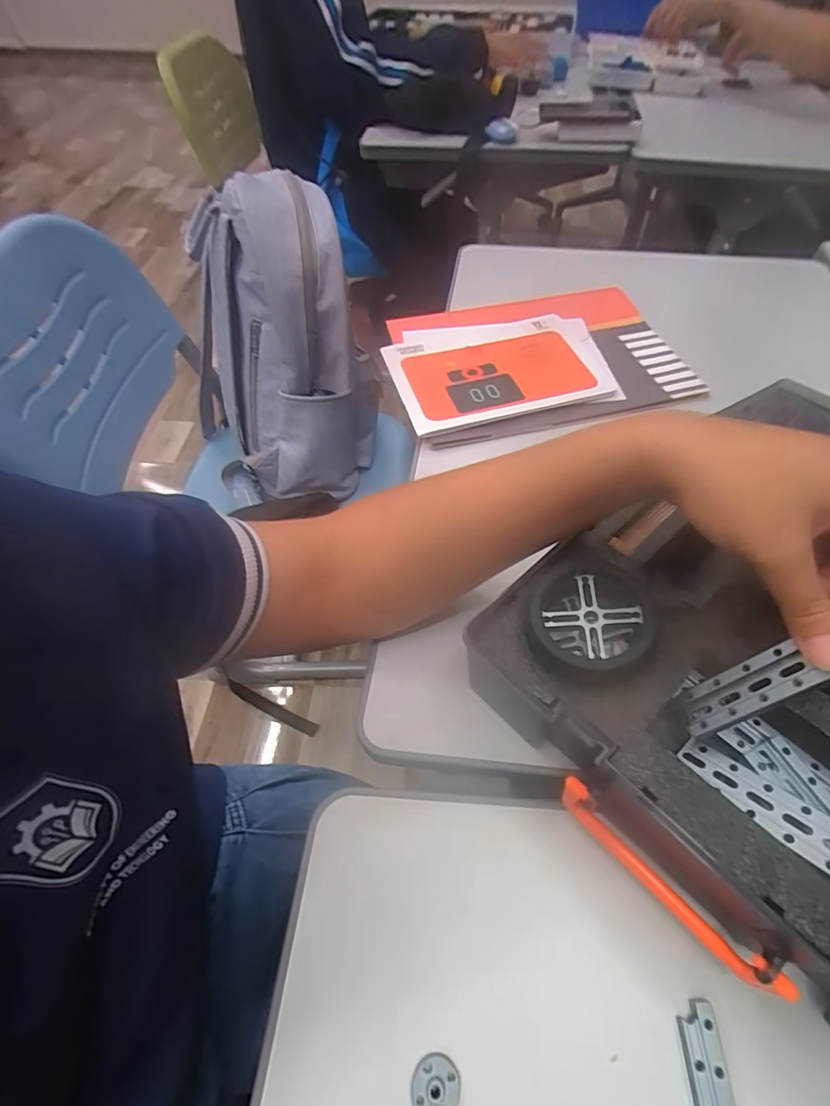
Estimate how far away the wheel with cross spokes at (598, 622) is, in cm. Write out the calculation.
Endpoints: (528, 623), (655, 623)
Actual span ~ 7.0 cm
Span in pixels = 655 - 528 = 127 px
Focal length ~ 480 px
Distance = focal length * actual span / span in pixels = 480 * 7.0 / 127 = 26.5 cm
